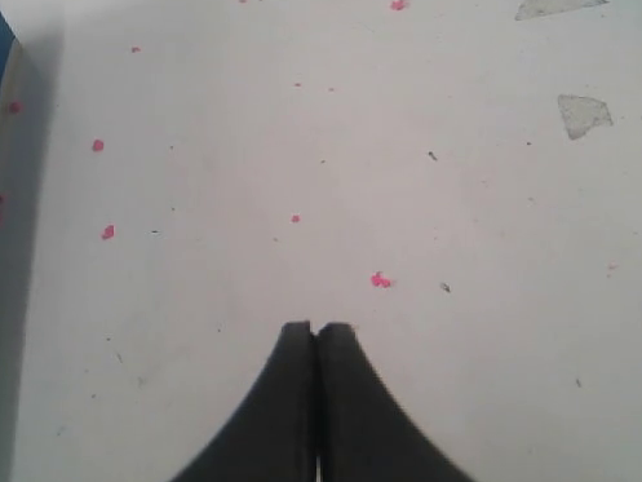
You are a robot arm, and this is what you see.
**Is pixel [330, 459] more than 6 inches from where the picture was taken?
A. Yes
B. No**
B

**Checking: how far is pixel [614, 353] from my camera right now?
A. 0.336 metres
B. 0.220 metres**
B

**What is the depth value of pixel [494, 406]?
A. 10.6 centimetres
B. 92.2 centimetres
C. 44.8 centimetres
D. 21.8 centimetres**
D

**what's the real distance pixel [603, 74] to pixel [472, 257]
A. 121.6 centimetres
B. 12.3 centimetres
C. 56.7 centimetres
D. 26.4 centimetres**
B

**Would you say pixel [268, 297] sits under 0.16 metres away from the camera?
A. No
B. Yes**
A

